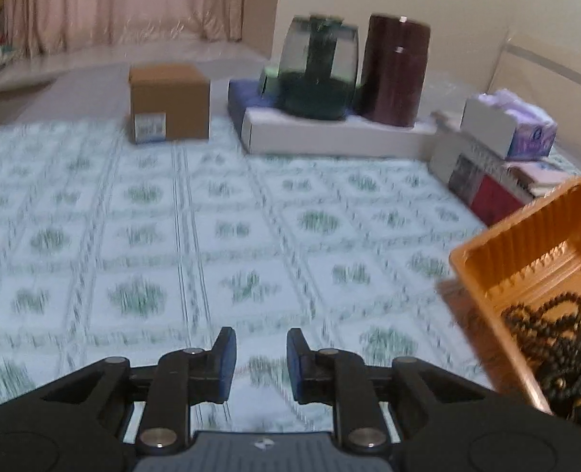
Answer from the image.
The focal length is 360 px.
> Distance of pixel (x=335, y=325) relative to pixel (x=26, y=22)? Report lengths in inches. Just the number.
84.2
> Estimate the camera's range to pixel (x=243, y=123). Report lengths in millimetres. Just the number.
548
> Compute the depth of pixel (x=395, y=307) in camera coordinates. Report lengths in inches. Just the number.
12.3
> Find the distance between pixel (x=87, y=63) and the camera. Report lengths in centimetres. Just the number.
117.3
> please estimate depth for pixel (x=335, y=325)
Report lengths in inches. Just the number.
11.3
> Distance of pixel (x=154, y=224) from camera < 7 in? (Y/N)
N
